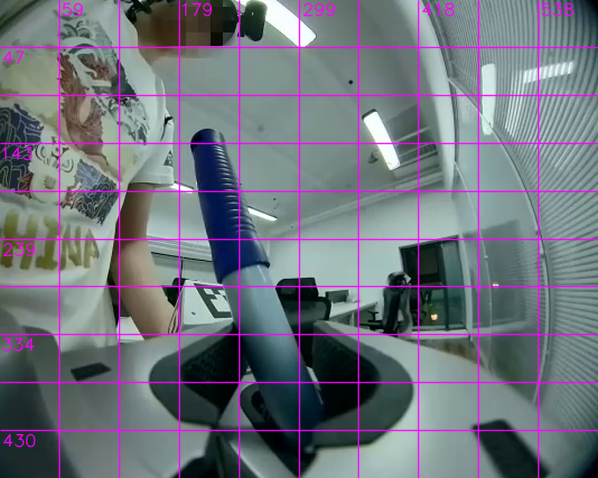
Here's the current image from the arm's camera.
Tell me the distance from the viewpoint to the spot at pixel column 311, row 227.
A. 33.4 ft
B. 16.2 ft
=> B
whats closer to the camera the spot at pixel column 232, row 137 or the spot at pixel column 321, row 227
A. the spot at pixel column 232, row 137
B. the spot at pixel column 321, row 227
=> A
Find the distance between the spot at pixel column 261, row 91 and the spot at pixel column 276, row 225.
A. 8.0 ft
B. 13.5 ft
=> B
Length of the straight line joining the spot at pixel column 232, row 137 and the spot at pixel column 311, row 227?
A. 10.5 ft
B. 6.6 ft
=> A
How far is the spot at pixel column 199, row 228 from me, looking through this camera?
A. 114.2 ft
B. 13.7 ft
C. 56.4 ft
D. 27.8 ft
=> B
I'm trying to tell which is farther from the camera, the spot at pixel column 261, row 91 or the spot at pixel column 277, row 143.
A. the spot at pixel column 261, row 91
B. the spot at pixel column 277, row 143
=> B
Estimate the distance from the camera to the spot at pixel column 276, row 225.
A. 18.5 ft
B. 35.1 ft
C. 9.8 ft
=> A
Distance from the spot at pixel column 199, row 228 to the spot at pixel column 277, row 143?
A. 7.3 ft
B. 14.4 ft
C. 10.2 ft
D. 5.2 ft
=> C
